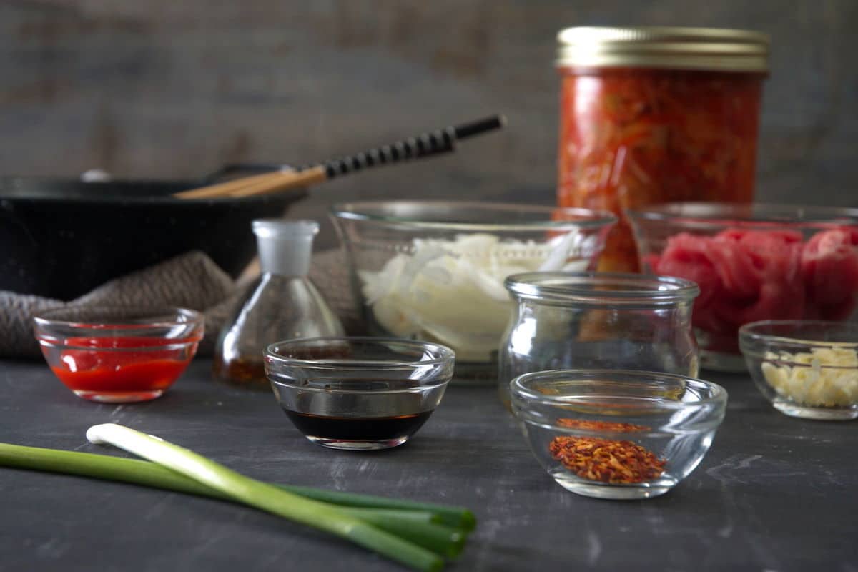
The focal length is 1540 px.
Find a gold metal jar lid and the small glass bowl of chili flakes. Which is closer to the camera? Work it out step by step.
Gold metal jar lid: pixel (664, 48), depth: about 67.2 cm
Small glass bowl of chili flakes: pixel (617, 428), depth: about 47.1 cm
Depths: 47.1 < 67.2
Answer: small glass bowl of chili flakes
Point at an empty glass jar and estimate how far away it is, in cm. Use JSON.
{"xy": [597, 325], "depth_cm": 53.9}
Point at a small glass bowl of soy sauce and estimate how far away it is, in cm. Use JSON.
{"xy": [357, 387], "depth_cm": 50.8}
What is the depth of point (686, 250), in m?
0.622
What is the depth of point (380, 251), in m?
0.624
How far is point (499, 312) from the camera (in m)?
0.606
